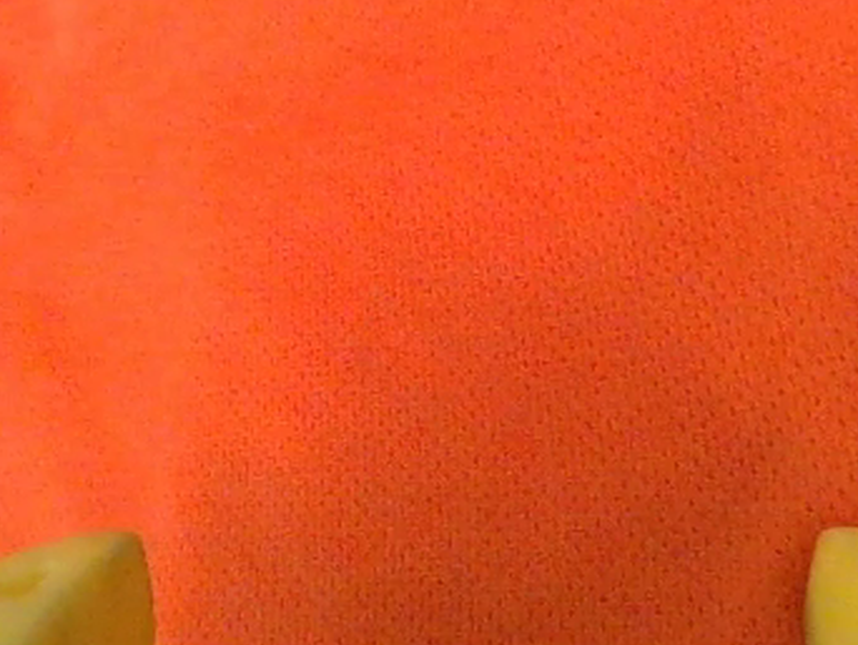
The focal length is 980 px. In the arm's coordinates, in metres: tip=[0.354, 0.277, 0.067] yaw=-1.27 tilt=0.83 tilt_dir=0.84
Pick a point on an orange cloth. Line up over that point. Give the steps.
Orange cloth: at (490, 204)
Going straight down, the gripper lands at: (542, 561)
Offset right in the image ≈ -0.007 m
Offset up in the image ≈ 0.041 m
Image right, in the arm's axes = (cos(yaw), sin(yaw)) = (cos(-1.27), sin(-1.27)) = (0.296, -0.955)
Image up, in the arm's axes = (-sin(yaw), cos(yaw)) = (0.955, 0.296)
Move = offset right × image right + offset up × image up = -0.007 × (0.296, -0.955) + 0.041 × (0.955, 0.296) = (0.037, 0.019) m
Goal = tip + move = (0.354, 0.277) + (0.037, 0.019) = (0.391, 0.296) m
Distance to move = √(0.037² + 0.019²) = 0.042 m
Lined up already (within 0.02 m)? 0.042 ≥ 0.02, so no
